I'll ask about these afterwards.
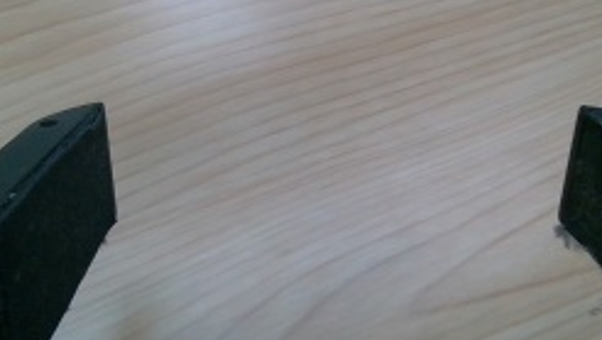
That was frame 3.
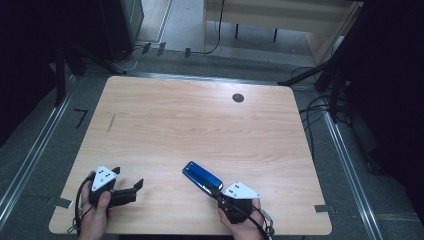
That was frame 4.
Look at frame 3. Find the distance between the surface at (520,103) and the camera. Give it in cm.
approx. 16 cm
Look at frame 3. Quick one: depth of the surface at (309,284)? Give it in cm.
approx. 13 cm
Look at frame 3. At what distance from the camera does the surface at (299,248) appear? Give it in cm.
approx. 13 cm
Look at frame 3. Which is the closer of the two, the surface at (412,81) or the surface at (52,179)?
the surface at (52,179)
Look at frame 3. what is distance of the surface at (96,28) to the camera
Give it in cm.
approx. 16 cm
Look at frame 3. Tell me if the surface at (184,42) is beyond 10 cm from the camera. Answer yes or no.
yes
